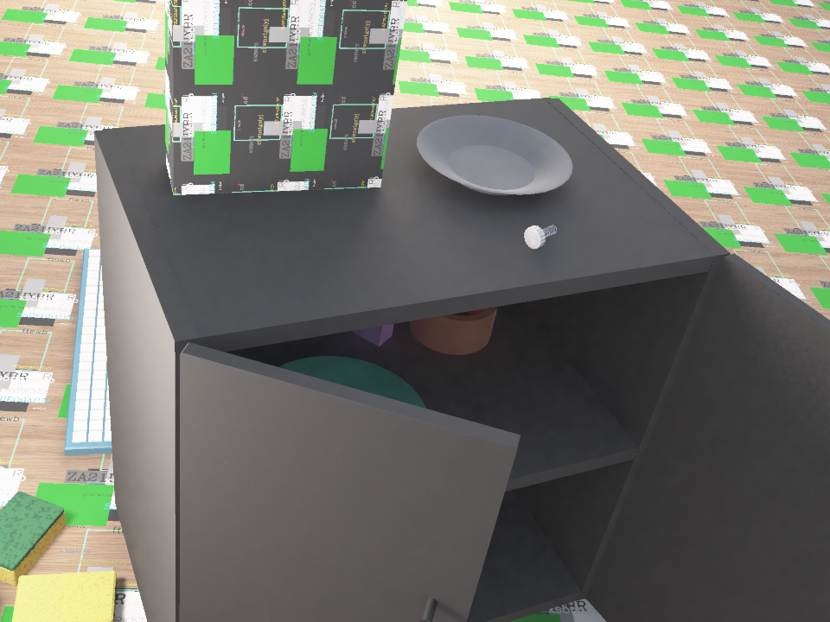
Comparing the plate at pixel x=494, y=155 with the surface at x=289, y=86, the object at greater depth is the plate at pixel x=494, y=155.
The range from the camera to the surface at x=363, y=385 is 1.021 meters.
Relative to the camera, the surface at x=22, y=518 sits at a depth of 1.116 meters.
